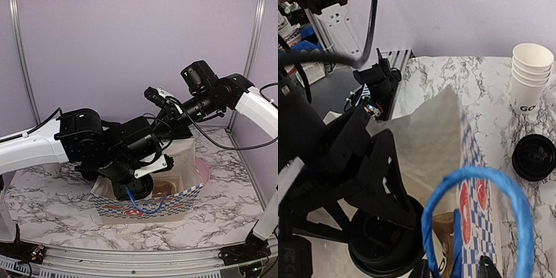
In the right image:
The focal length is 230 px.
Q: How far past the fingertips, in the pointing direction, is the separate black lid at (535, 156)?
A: 33.2 cm
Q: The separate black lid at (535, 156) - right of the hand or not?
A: Yes
